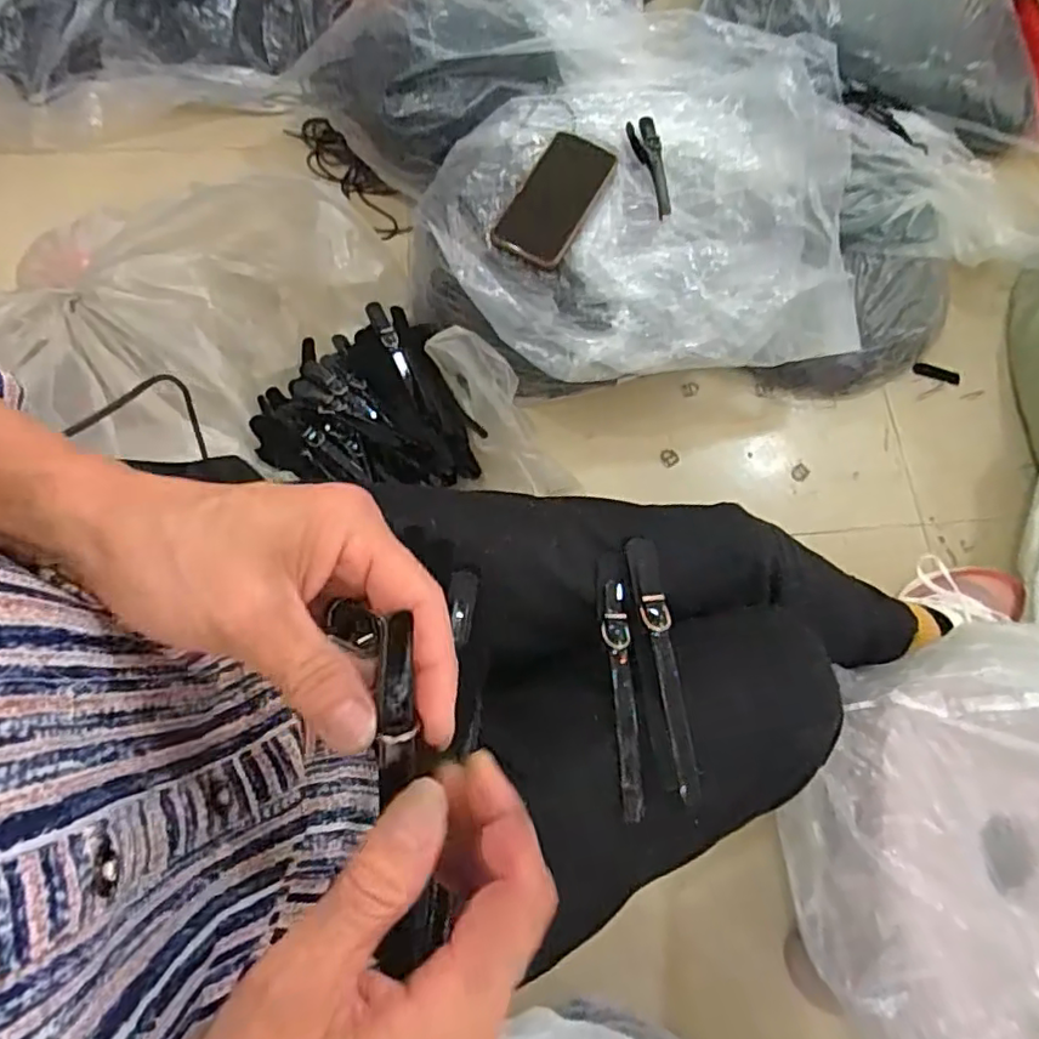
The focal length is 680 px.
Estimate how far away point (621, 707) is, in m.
0.372
